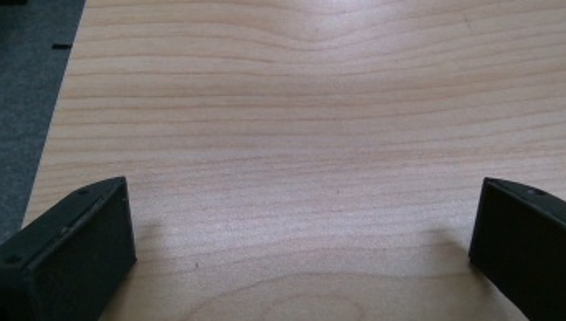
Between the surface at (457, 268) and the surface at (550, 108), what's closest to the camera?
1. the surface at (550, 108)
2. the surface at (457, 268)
2.
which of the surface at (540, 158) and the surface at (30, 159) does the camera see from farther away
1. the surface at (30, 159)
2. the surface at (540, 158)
1.
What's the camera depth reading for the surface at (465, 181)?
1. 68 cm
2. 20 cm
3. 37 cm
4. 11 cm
4.
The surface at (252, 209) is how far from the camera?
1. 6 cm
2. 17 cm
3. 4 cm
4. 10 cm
4.
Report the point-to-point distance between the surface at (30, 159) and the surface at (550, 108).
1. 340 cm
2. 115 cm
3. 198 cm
2.
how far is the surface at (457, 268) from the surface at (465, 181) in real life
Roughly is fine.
3 cm
